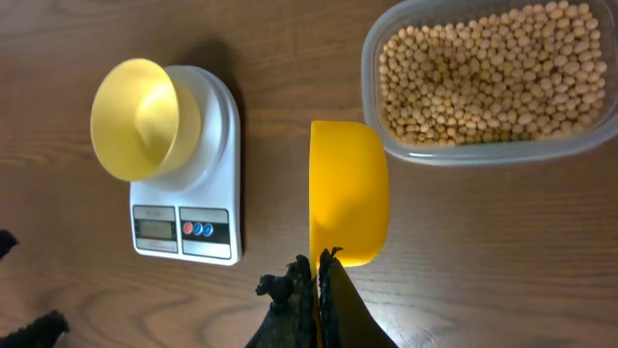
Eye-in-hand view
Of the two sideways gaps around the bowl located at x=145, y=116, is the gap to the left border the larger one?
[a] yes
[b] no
b
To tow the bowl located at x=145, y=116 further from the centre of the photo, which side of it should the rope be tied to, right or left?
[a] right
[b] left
b
